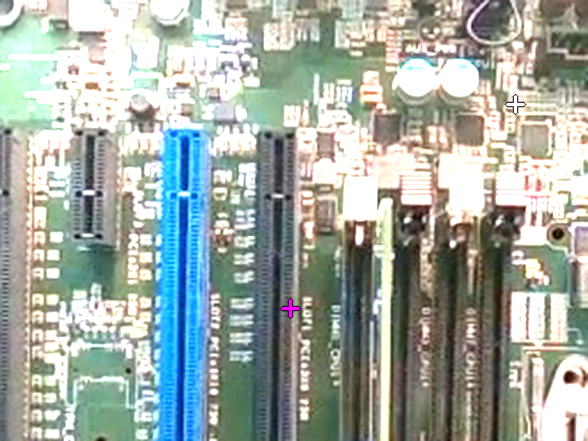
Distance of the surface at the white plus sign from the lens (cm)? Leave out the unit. 21
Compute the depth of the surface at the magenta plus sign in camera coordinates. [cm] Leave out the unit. 20
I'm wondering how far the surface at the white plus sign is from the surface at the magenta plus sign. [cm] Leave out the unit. 7
